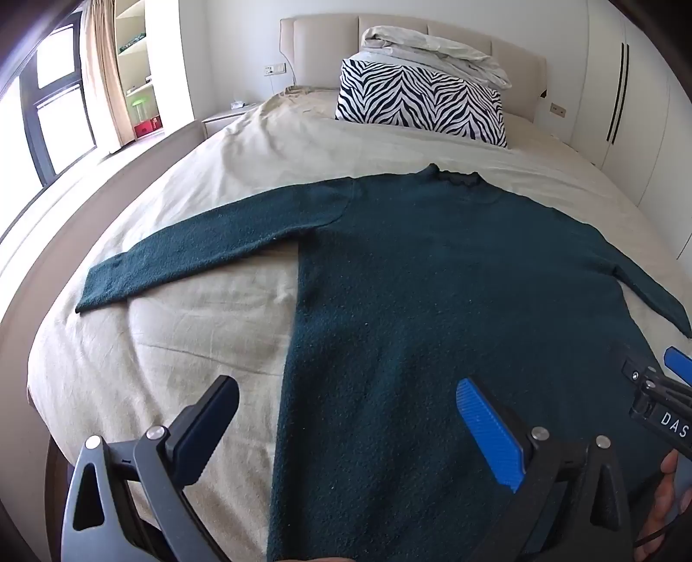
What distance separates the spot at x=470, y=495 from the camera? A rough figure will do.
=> About 13 cm.
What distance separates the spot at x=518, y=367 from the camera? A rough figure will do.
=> About 19 cm.
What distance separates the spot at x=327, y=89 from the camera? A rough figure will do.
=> About 135 cm.
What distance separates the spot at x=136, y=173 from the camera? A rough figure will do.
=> About 96 cm.
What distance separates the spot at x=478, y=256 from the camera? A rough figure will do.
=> About 29 cm.
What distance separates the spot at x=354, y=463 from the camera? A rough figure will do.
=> About 15 cm.
